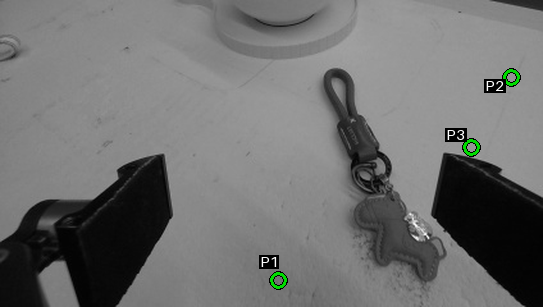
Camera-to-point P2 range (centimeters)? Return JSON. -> {"answer_cm": 24.0}
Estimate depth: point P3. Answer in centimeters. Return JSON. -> {"answer_cm": 20.4}
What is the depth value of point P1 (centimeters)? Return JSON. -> {"answer_cm": 16.5}
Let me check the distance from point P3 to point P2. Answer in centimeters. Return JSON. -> {"answer_cm": 9.4}
